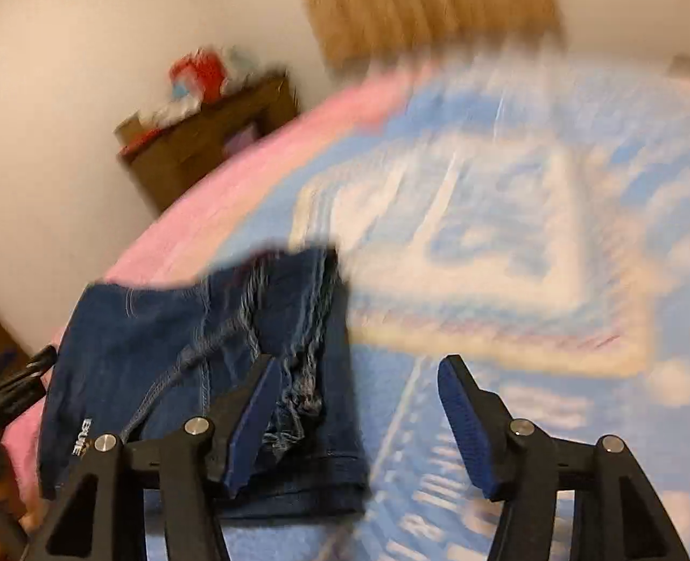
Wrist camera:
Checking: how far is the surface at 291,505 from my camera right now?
The depth of the surface at 291,505 is 12.4 cm.
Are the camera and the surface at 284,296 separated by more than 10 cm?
Yep.
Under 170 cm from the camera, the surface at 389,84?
Yep.
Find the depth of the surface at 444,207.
The surface at 444,207 has a depth from the camera of 27.5 cm.
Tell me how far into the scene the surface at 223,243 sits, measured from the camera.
From the lens, the surface at 223,243 is about 34.8 cm away.
